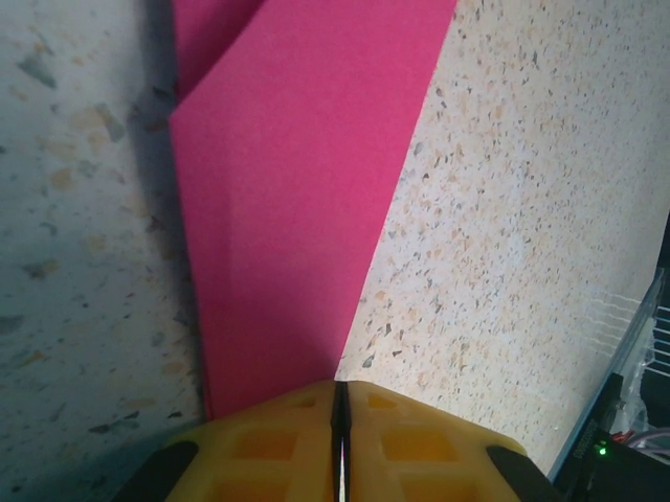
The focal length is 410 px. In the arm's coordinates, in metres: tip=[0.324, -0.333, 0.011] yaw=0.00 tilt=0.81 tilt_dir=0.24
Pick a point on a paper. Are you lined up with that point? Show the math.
Paper: pixel (293, 209)
Going straight down, the gripper lands at: (329, 393)
Offset right in the picture ~ -0.010 m
Offset up in the picture ~ 0.045 m
Picture right, in the arm's axes = (cos(yaw), sin(yaw)) = (cos(0.00), sin(0.00)) = (1.000, 0.000)
Picture up, in the arm's axes = (-sin(yaw), cos(yaw)) = (0.000, 1.000)
Move = offset right * picture right + offset up * picture up = -0.010 * (1.000, 0.000) + 0.045 * (0.000, 1.000) = (-0.010, 0.045) m
New position = tip + move = (0.324, -0.333) + (-0.010, 0.045) = (0.314, -0.288) m
Length of the move = sqrt((-0.010)**2 + 0.045**2) = 0.046 m
Lined up (within 0.02 m)? 0.046 >= 0.02, so no
